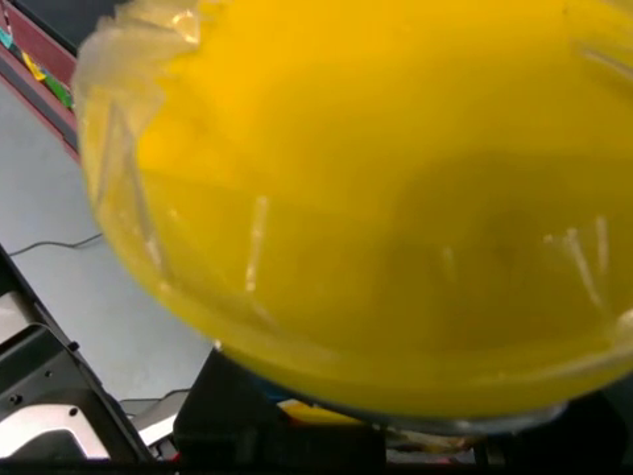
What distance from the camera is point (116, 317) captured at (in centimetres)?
135.4

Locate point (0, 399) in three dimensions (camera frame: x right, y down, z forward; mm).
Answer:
(-313, 160, 444)

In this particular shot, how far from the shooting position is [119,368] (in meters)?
1.305

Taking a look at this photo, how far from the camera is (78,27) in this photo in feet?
1.486

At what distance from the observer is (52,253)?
1.435m

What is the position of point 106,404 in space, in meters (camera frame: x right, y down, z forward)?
(-0.202, 0.161, 0.426)

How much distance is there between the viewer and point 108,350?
132.5 centimetres

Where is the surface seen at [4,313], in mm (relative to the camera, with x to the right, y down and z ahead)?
(-328, 80, 471)

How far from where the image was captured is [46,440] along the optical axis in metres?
0.411

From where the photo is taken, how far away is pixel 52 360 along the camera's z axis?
1.522ft

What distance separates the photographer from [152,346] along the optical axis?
4.288 feet

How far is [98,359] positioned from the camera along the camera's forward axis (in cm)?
131.5
